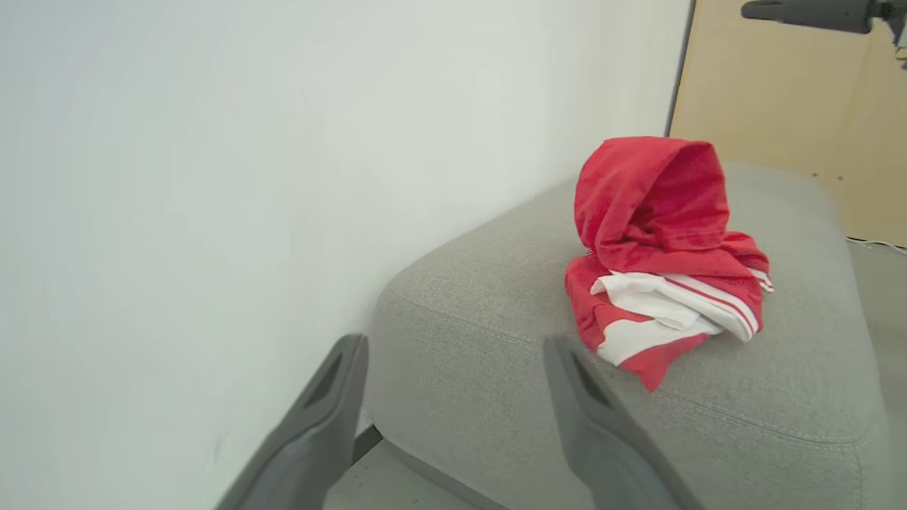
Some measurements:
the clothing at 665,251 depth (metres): 0.409
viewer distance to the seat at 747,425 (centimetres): 35.4
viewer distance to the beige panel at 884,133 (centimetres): 139.8
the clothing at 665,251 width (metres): 0.157
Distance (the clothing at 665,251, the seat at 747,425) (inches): 6.3
